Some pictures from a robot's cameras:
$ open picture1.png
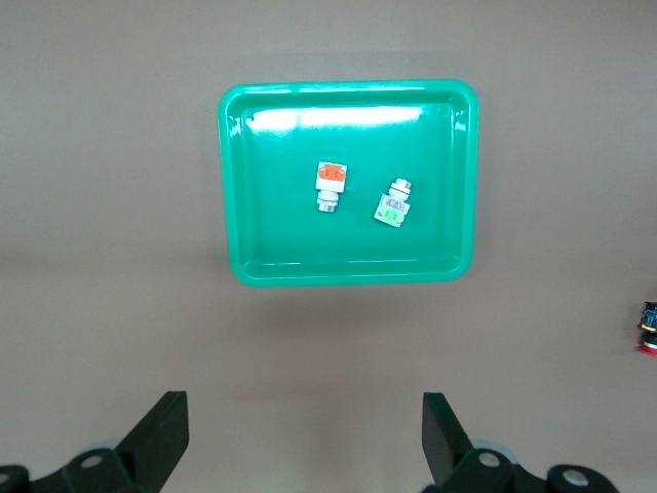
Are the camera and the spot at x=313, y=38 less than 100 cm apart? Yes
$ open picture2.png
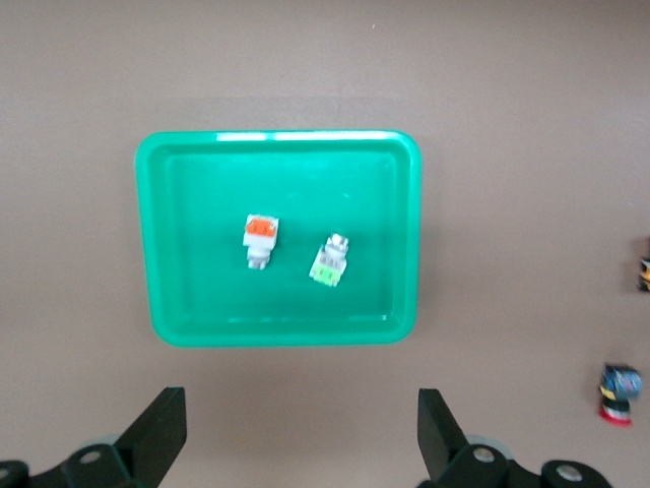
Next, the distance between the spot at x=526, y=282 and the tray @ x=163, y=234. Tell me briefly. 47.1 cm
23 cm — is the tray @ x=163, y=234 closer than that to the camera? No
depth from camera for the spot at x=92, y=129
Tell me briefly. 46.9 cm or so.
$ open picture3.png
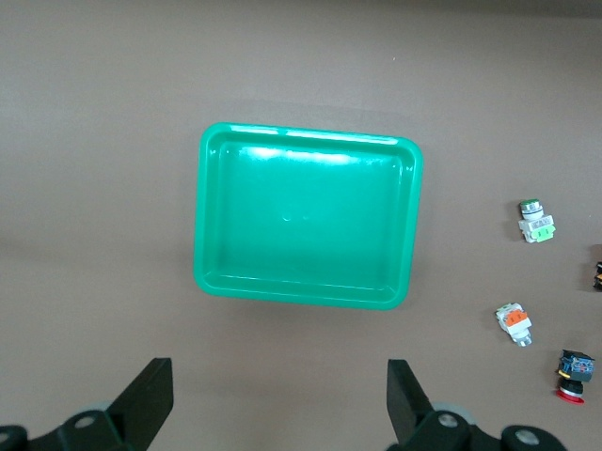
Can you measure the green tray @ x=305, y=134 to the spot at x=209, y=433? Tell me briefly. Just about 52.7 cm.
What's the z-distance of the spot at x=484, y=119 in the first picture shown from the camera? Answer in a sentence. It's roughly 53.3 cm from the lens.
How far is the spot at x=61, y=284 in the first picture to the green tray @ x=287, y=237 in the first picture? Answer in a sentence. The distance is about 33.5 cm.
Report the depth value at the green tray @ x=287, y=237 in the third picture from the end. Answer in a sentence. The depth is 56.3 cm.
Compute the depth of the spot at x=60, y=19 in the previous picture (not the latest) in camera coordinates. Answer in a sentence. It's about 44.4 cm away.
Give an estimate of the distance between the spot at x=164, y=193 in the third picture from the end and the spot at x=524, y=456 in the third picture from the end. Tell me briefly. 69.4 cm or so.
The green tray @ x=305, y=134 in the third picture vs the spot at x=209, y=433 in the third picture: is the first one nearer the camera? Yes
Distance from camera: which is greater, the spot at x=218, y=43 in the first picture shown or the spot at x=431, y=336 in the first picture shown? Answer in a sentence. The spot at x=431, y=336 in the first picture shown sits farther back.
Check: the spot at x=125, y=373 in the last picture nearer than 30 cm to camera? No
